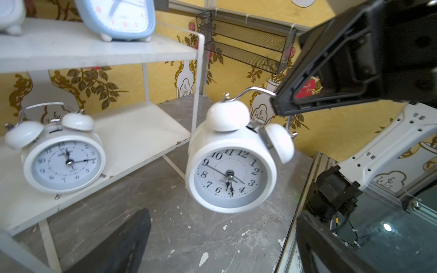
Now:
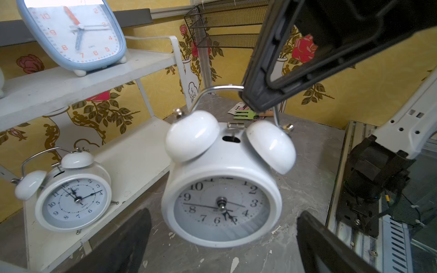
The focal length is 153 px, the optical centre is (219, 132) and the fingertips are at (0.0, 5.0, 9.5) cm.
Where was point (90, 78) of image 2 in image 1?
[114, 46]
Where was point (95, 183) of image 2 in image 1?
[91, 149]
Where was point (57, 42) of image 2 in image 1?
[94, 1]
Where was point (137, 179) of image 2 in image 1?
[127, 157]
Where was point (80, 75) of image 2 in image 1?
[106, 40]
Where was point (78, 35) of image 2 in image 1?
[115, 2]
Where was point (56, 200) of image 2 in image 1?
[47, 157]
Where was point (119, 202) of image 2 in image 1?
[107, 176]
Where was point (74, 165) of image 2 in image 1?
[75, 126]
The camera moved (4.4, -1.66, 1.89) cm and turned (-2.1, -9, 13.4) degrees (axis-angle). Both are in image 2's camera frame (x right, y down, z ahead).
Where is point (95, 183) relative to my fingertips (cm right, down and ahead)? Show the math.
Same point in image 1: (91, 149)
Lens distortion: small
Corrected for the turn = (91, 149) rotated by (2.1, 9, -13.4) degrees = (134, 165)
Disparity in x = 134 − 95 = 39 px
Pixels from centre = 134 − 219 = -85 px
Depth = (focal length × move right − pixels from centre × move ahead) ÷ disparity = (153 × 4.4 − (-85) × 1.89) ÷ 39 = (673.2 − (-160.65)) ÷ 39 = 833.85 ÷ 39 = 21.4 cm
Right of the camera ≈ -17.5 cm
Down from the camera ≈ 6.7 cm
From the fingertips = (right, down, depth) − fingertips = (-17.5, 6.7, 21.4) − (0.0, 5.0, 9.5) = (-17.5, 1.7, 11.9) cm
Would the fingertips close on that exact spot? no
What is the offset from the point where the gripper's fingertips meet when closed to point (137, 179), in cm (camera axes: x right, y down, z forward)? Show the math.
Same point in image 1: (127, 157)
Lens distortion: small
Corrected for the turn = (127, 157) rotated by (2.1, 9, -13.4) degrees = (164, 166)
Disparity in x = 164 − 137 = 27 px
Pixels from centre = 164 − 219 = -55 px
Depth = (focal length × move right − pixels from centre × move ahead) ÷ disparity = (153 × 4.4 − (-55) × 1.89) ÷ 27 = (673.2 − (-103.95)) ÷ 27 = 777.15 ÷ 27 = 28.8 cm
Right of the camera ≈ -15.5 cm
Down from the camera ≈ 8.3 cm
From the fingertips = (right, down, depth) − fingertips = (-15.5, 8.3, 28.8) − (0.0, 5.0, 9.5) = (-15.5, 3.3, 19.3) cm
Would the fingertips close on that exact spot? no
